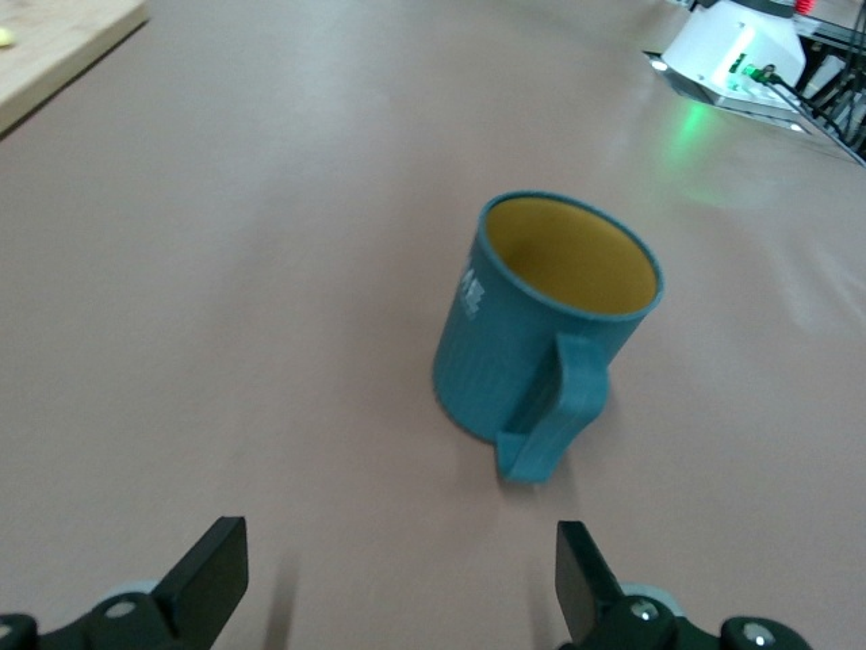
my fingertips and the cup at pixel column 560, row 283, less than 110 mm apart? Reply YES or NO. NO
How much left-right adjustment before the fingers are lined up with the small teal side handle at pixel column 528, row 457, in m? right by 0.048 m
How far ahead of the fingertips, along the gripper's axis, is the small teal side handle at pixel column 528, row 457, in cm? 5.1 cm
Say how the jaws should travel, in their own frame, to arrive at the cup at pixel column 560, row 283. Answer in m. right by 0.072 m, up by 0.077 m and forward by 0.107 m
